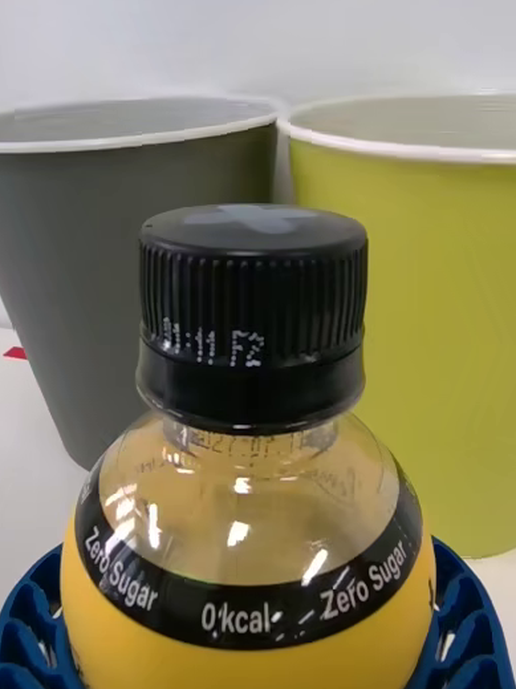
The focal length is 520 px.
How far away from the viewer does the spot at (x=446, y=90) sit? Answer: 34.1 cm.
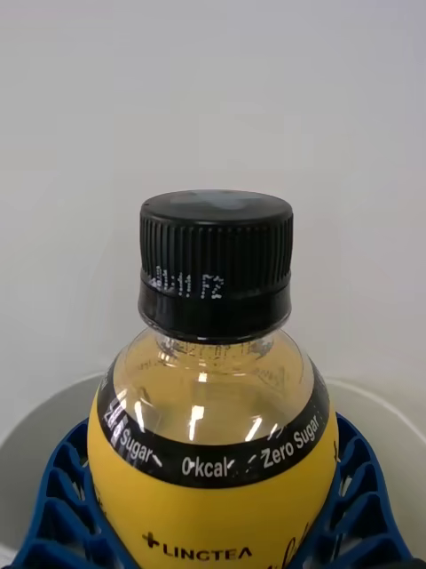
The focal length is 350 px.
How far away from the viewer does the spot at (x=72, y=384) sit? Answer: 41.7 cm.
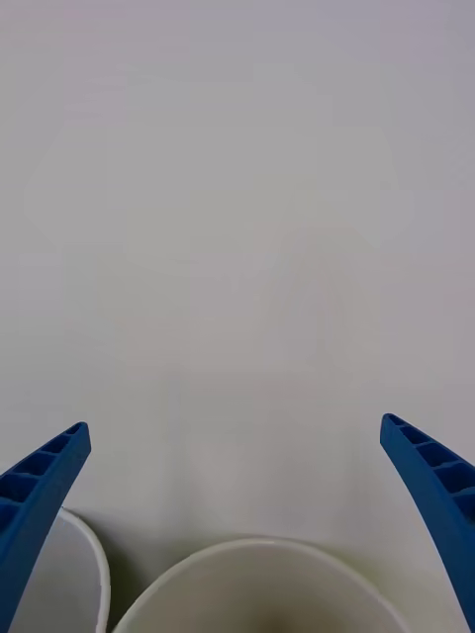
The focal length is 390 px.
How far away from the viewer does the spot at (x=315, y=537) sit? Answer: 28.9 cm.
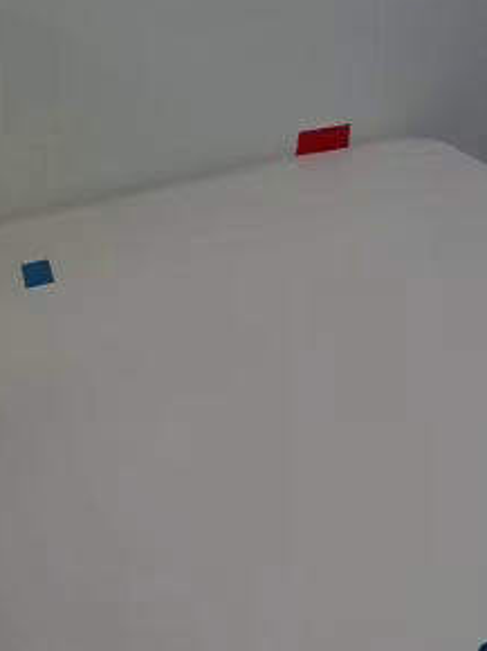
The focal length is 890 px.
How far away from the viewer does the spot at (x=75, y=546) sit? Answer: 34.4 cm.
